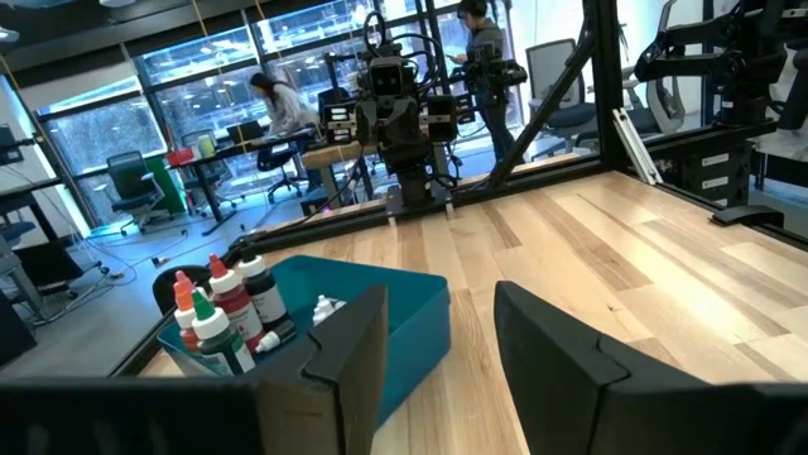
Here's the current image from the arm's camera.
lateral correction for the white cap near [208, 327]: left
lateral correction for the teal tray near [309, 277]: left
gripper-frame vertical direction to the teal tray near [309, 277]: down
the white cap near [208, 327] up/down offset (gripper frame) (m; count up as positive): -0.140
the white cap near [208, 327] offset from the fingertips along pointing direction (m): 0.199
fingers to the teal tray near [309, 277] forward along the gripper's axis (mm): 378
